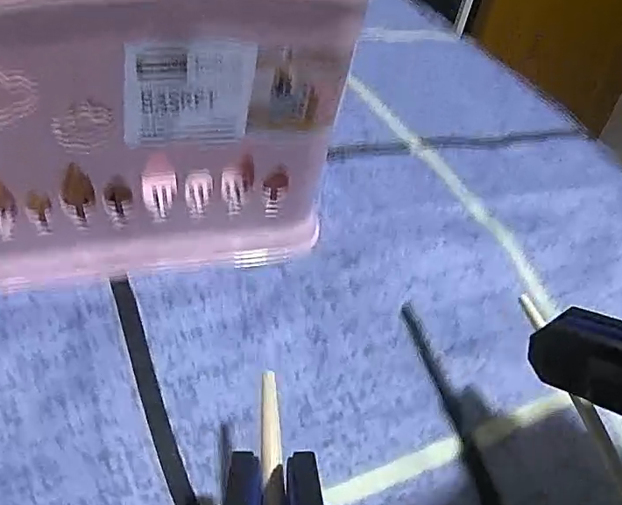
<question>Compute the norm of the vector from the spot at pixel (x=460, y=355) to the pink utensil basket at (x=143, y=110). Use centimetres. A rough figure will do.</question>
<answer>Straight line: 14 cm.</answer>
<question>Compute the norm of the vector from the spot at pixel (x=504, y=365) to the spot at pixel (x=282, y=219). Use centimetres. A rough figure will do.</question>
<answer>Straight line: 10 cm.</answer>
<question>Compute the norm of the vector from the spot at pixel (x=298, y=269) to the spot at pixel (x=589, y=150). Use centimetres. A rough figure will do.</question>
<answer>Straight line: 25 cm.</answer>
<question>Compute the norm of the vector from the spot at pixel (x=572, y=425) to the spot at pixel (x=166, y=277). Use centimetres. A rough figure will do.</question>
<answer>Straight line: 16 cm.</answer>
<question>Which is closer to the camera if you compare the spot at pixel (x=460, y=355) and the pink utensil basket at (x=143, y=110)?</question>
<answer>Should be the pink utensil basket at (x=143, y=110).</answer>
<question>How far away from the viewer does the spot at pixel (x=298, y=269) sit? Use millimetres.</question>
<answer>It's 208 mm away.</answer>
